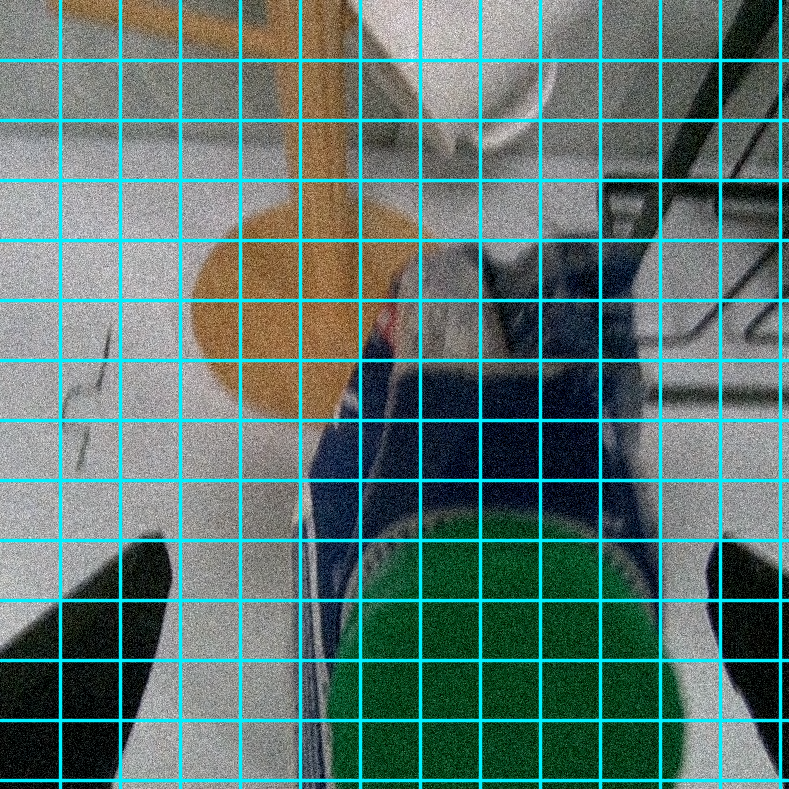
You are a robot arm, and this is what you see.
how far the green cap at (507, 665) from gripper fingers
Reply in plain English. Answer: My estimate: 5 centimetres.
